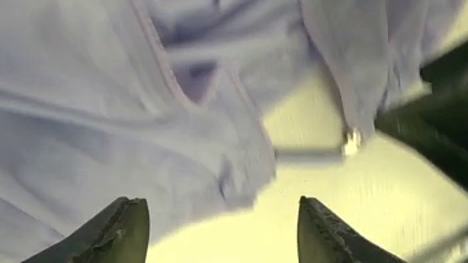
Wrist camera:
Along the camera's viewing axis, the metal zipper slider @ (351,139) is 35.4 cm out.
